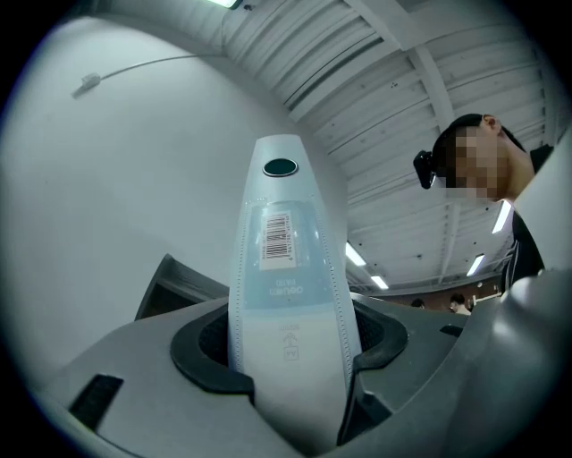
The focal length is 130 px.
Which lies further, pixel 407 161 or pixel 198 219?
pixel 407 161

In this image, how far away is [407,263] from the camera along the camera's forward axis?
2.65 meters

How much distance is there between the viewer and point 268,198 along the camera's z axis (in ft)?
0.36

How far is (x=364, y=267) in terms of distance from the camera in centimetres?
320.2

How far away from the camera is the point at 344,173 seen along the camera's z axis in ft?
5.09

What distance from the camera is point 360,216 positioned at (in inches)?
79.20

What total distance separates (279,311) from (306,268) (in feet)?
0.10

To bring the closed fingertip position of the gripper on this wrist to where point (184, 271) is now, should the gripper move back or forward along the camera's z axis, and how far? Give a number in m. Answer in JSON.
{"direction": "forward", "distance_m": 0.223}

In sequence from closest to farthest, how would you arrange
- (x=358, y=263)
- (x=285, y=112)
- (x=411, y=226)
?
(x=285, y=112) → (x=411, y=226) → (x=358, y=263)

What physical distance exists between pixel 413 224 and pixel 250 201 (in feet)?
8.71

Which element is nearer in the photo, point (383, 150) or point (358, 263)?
point (383, 150)

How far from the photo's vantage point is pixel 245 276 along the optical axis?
0.285ft

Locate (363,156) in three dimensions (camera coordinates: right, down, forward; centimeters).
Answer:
(84.4, -81.5, 130.2)

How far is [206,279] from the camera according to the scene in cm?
37.4

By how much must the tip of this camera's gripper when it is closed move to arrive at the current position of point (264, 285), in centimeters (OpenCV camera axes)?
(-2.3, -1.6, -2.8)

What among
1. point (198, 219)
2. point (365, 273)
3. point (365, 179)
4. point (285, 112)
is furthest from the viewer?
point (365, 273)

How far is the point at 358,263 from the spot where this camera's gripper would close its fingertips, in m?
2.75

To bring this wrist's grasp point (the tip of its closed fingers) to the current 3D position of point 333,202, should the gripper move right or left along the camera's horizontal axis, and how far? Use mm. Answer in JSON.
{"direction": "right", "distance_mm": 390}

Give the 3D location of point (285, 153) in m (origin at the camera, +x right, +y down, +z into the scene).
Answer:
(-0.003, -0.082, 0.136)

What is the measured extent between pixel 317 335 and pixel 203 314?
0.07 meters

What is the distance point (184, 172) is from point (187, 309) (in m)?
0.53

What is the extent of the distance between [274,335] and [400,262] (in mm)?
3895

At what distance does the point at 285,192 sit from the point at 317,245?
0.166ft

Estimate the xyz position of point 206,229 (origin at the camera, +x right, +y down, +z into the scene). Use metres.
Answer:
(-0.280, 0.004, 0.418)

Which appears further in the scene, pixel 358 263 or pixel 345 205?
pixel 358 263

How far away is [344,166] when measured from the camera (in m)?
1.48

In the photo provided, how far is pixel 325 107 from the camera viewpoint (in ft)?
3.33
